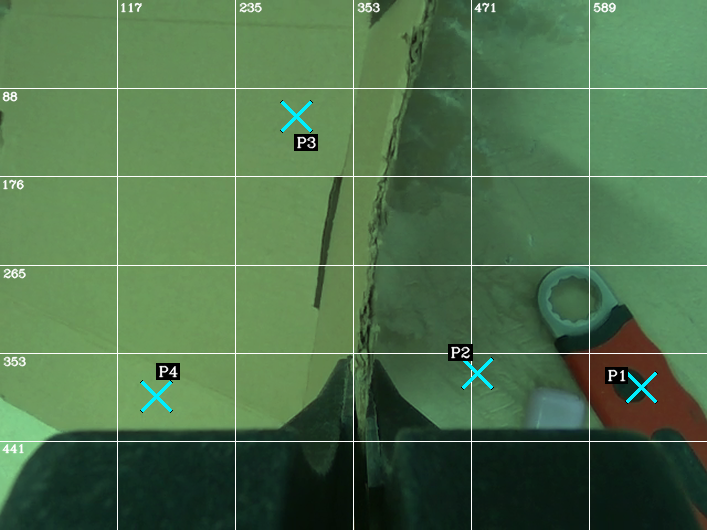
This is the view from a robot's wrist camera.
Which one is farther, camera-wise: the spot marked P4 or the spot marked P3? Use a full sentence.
Comparing the spot marked P4 with the spot marked P3, the object at greater depth is the spot marked P4.
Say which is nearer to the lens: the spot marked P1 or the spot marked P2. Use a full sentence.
Of the spot marked P1 and the spot marked P2, the one in front from the camera's view is the spot marked P1.
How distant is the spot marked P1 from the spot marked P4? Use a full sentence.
The actual distance between the spot marked P4 and the spot marked P1 is close to 242 mm.
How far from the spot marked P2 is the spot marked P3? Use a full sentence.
A string stretched from the spot marked P3 to the spot marked P2 would measure 151 mm.
